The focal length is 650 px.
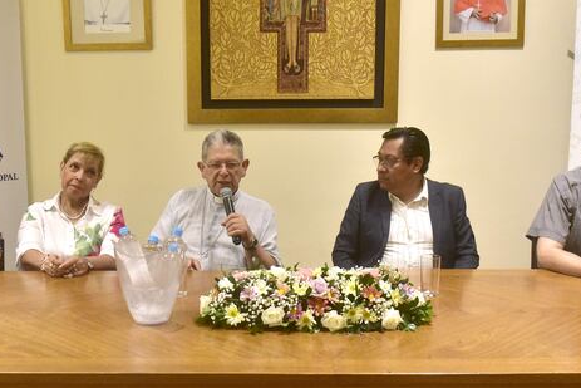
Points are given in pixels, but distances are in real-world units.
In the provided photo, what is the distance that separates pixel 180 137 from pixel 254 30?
2.40 feet

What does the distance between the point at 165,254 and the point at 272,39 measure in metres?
2.22

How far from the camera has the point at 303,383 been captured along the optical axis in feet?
4.45

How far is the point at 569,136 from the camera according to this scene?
12.4 feet

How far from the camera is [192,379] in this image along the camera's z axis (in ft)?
4.41

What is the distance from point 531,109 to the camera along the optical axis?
3765 mm

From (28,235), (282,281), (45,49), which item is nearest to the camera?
(282,281)

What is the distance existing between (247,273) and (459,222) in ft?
3.92

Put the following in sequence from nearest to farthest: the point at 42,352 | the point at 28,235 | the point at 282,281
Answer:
1. the point at 42,352
2. the point at 282,281
3. the point at 28,235

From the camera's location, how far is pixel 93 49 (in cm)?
359

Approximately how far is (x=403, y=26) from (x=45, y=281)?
244 cm

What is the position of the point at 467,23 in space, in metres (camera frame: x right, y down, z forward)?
(0.97, -0.94, 3.65)

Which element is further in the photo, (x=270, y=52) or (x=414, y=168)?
(x=270, y=52)

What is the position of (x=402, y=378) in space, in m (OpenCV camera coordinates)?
(0.23, 0.39, 1.36)

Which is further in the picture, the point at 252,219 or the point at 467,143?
the point at 467,143

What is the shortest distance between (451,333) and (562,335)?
267 mm

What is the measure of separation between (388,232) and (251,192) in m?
1.28

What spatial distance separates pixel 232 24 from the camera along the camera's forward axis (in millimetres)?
3604

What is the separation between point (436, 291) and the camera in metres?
1.97

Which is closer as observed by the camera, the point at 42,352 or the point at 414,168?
the point at 42,352

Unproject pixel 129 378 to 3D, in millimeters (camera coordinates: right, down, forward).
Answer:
(-338, 388, 1336)

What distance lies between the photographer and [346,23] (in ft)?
11.9

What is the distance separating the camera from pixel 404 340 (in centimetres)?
157
